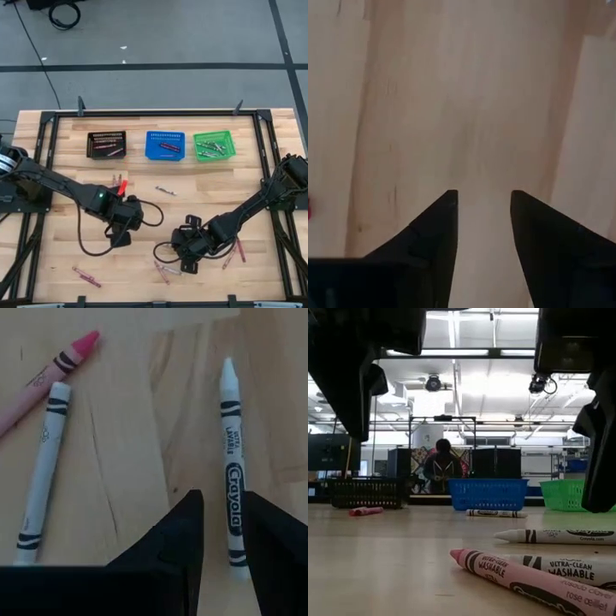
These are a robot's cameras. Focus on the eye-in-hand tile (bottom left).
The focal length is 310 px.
- Sideways distance, fingertips to the pink crayon seen at 20,400?
[A] right: 4 in
[B] left: 4 in
- [B]
- Does the white crayon seen at 232,494 lie closer than 1.1 in to the tips of the claw?
[A] No
[B] Yes
- [B]
- Up or down relative to the camera picture to get the arm pointing at the pink crayon seen at 20,400?
[A] down
[B] up
- [B]
